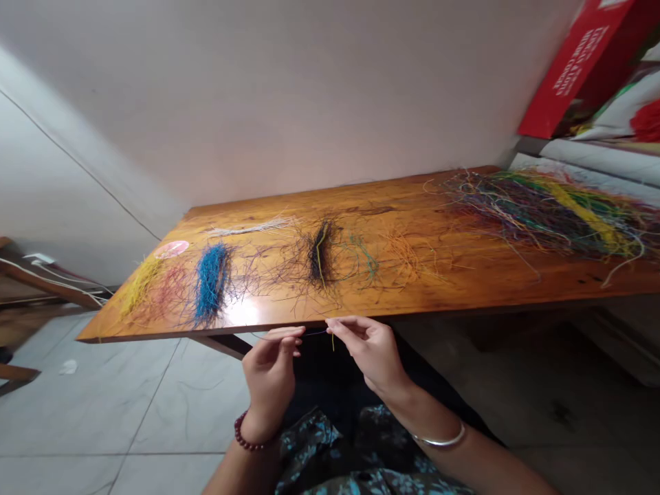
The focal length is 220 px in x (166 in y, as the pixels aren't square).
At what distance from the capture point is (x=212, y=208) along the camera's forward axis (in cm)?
83.8

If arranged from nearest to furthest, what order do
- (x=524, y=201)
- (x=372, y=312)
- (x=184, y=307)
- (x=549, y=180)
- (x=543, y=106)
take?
1. (x=372, y=312)
2. (x=184, y=307)
3. (x=524, y=201)
4. (x=549, y=180)
5. (x=543, y=106)

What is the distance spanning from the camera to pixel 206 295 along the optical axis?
1.418 ft

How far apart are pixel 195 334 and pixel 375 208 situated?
639 mm

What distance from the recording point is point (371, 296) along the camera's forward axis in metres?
0.421

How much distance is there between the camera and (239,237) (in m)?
0.633

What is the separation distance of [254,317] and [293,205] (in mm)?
538

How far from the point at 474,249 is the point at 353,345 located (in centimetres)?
39.9

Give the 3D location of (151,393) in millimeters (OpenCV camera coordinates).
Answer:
(-858, 930, 937)

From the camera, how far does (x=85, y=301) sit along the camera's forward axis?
4.372 ft

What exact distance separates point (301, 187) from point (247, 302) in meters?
0.627

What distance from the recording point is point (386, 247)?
0.537 metres

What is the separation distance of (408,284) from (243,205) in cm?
70.5

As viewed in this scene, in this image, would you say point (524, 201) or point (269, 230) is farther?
point (269, 230)

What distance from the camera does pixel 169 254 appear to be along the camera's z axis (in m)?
0.602

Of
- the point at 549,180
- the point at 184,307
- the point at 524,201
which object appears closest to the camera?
the point at 184,307

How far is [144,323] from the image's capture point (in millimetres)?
409

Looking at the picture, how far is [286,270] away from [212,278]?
6.63 inches

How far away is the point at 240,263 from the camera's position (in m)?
0.537

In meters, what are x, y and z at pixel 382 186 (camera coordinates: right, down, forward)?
(0.191, -0.301, 0.833)

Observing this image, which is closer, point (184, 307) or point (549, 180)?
point (184, 307)

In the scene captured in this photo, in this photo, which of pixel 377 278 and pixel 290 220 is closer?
pixel 377 278

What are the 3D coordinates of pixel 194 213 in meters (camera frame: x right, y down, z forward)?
(-0.552, -0.183, 0.830)
